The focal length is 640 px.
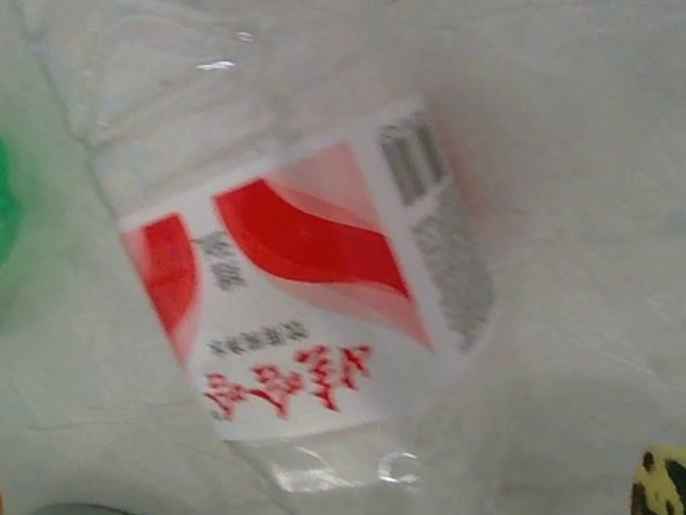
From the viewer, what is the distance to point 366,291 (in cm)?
10.7

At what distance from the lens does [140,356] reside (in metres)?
0.216

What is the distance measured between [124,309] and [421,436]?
13.1cm

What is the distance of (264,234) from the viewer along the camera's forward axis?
10.6cm

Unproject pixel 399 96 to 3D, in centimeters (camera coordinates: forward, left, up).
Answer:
(15.1, -1.3, 3.8)

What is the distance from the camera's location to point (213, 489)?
0.730 ft

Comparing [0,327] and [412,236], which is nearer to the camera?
[412,236]

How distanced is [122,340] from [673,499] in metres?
0.176

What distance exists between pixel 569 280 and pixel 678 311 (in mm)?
23

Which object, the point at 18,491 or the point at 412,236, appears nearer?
the point at 412,236

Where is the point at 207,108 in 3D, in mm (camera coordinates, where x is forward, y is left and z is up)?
(104, 22, 25)

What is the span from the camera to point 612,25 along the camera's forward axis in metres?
0.130

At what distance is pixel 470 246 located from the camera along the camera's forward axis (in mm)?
130

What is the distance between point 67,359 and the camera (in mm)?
232

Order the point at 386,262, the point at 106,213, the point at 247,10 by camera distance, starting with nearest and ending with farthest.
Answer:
the point at 386,262, the point at 247,10, the point at 106,213

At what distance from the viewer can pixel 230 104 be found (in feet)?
0.338

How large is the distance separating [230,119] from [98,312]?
0.452ft

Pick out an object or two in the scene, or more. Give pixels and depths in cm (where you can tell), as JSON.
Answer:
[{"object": "clear bottle", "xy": [311, 289]}, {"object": "bench", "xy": [636, 13], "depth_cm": 12.8}]
